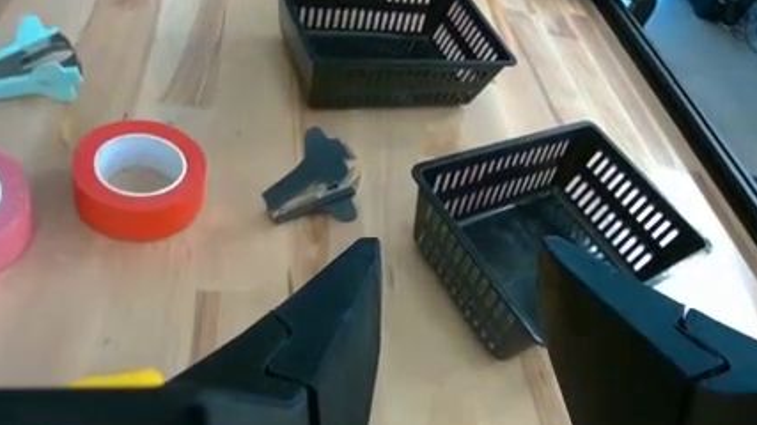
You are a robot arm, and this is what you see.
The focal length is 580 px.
Tell me the sideways offset of the teal staple remover relative to the end effector. Answer in millimetres.
Answer: Close to 227 millimeters left.
From the tips of the fingers, how far forward along the approach axis is the teal staple remover, in millimetres?
Answer: Approximately 220 millimeters.
